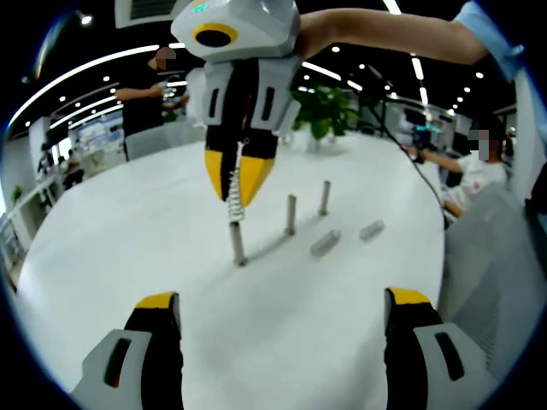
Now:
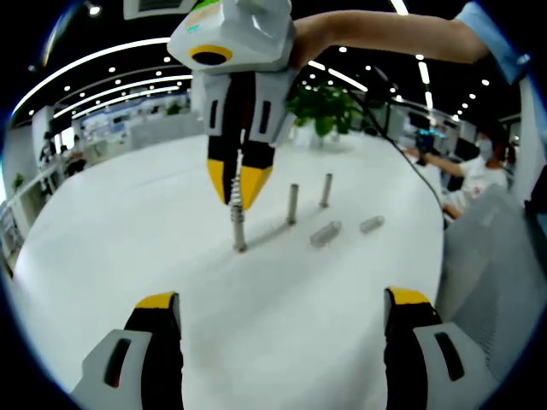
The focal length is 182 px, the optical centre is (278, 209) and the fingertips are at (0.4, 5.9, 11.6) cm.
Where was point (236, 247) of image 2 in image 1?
[236, 261]
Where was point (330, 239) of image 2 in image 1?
[330, 248]
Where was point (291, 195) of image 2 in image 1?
[289, 205]
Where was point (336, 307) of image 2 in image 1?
[336, 317]
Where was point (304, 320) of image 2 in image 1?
[305, 331]
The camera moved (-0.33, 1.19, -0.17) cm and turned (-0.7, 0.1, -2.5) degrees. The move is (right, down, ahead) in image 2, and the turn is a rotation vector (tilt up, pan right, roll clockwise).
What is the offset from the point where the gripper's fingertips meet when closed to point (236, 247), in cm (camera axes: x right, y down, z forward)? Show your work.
Same point in image 1: (236, 261)
Lens distortion: too large to triangulate
Depth ≈ 20.2 cm
Right of the camera ≈ -4.8 cm
Down from the camera ≈ 4.4 cm
From the fingertips = (right, down, depth) - fingertips = (-4.8, 4.4, 20.2) - (0.4, 5.9, 11.6) = (-5.2, -1.5, 8.6) cm
Would the fingertips close on that exact spot? no
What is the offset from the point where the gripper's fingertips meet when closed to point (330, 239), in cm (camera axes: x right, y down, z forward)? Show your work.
Same point in image 1: (330, 248)
Lens distortion: small
With the camera's turn undone = (330, 248) rotated by (0.7, -0.1, 2.5) degrees = (328, 248)
Disparity in y = 248 - 239 = 9 px, too small to triangulate
Depth ≈ 23.5 cm
Right of the camera ≈ 7.0 cm
Down from the camera ≈ 4.0 cm
From the fingertips = (right, down, depth) - fingertips = (7.0, 4.0, 23.5) - (0.4, 5.9, 11.6) = (6.6, -1.9, 11.9) cm
Would the fingertips close on that exact spot? no
